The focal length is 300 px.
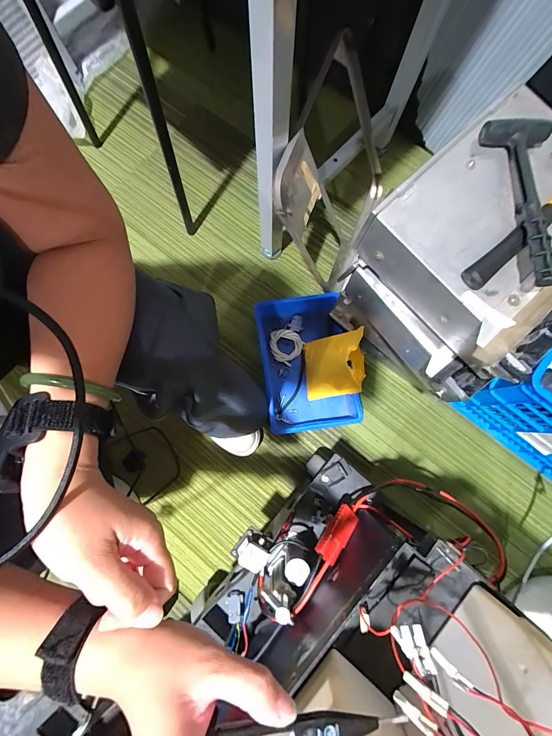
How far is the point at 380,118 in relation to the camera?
0.813 meters

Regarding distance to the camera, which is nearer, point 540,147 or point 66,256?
point 66,256

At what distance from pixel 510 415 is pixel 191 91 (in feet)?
4.307

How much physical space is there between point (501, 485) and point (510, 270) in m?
0.595

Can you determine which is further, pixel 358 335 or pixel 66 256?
pixel 358 335

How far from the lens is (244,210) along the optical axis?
0.859 m

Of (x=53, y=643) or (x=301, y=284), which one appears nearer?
(x=53, y=643)

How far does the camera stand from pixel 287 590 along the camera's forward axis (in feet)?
1.467

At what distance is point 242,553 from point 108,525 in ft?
1.218

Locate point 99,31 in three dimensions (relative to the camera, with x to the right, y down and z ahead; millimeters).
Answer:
(-580, -1108, 992)

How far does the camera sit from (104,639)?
7.72 inches

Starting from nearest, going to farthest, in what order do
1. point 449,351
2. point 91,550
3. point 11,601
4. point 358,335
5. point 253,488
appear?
1. point 91,550
2. point 11,601
3. point 449,351
4. point 358,335
5. point 253,488

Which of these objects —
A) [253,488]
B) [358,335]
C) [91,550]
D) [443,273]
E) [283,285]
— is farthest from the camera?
[283,285]

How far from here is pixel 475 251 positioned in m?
0.353

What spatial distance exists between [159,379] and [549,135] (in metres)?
0.531

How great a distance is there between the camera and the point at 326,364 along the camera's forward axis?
0.676 meters

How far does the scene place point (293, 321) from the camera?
77.0cm

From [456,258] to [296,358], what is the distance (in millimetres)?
431

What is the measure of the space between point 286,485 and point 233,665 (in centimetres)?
53.1

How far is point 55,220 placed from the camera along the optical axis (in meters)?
0.204

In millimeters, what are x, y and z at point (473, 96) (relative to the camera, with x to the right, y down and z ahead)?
(477, -658, 731)

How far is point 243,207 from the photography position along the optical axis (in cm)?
86.1

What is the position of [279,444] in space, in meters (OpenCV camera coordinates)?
(0.010, 0.183, 0.724)
